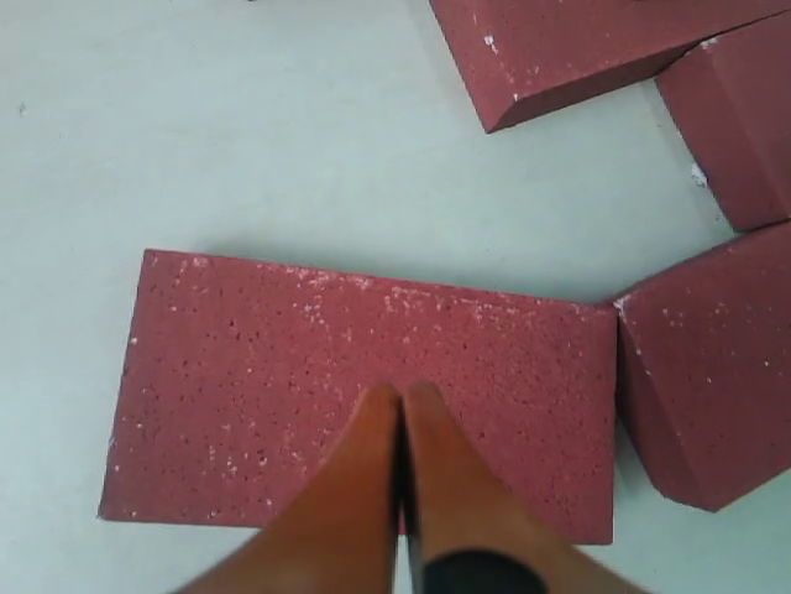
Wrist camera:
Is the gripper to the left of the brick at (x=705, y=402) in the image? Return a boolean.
true

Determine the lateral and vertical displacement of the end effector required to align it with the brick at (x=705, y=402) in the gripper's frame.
160 millimeters right / 105 millimeters down

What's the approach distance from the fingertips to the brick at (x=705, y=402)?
174 millimeters

